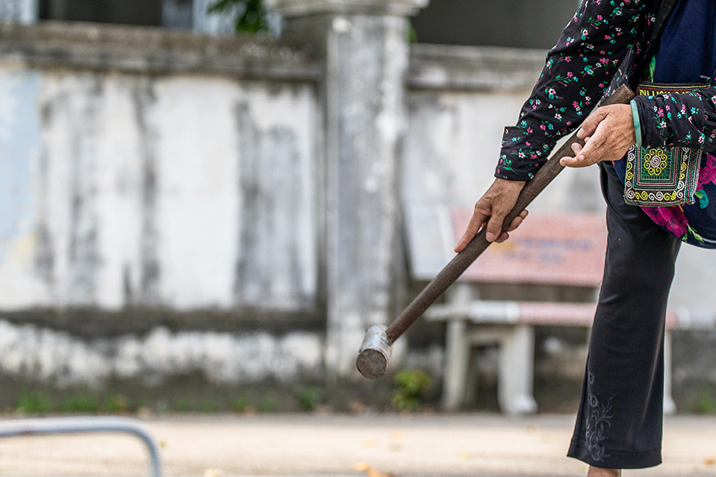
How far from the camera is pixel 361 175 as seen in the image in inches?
638

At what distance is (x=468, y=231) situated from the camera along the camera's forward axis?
756 centimetres

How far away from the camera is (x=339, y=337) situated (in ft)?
52.9

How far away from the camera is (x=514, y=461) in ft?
40.2

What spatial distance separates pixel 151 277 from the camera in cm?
1568

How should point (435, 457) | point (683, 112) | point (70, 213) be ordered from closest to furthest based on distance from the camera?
point (683, 112) < point (435, 457) < point (70, 213)

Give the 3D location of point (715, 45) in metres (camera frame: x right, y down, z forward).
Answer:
(0.86, -0.46, 7.55)

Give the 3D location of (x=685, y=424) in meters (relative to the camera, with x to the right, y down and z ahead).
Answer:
(1.66, 0.94, 16.04)

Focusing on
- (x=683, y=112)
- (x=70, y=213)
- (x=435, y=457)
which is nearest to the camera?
(x=683, y=112)

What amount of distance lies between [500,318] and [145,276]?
5.87 ft

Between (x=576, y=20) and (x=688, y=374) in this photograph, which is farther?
(x=688, y=374)

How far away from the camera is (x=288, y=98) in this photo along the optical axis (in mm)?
16304

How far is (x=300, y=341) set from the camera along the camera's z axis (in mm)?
16118

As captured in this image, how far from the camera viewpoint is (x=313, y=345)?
16.2m

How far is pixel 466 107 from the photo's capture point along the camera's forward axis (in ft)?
55.7

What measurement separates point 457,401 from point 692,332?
163 centimetres

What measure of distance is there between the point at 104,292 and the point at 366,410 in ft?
5.23

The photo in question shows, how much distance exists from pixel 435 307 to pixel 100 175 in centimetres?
185

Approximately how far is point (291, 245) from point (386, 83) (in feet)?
3.20

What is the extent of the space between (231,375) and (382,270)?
993 mm

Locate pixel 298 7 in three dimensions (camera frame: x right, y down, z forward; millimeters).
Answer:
(-315, -1220, 16626)

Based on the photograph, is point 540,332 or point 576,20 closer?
point 576,20

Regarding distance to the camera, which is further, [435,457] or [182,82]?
[182,82]
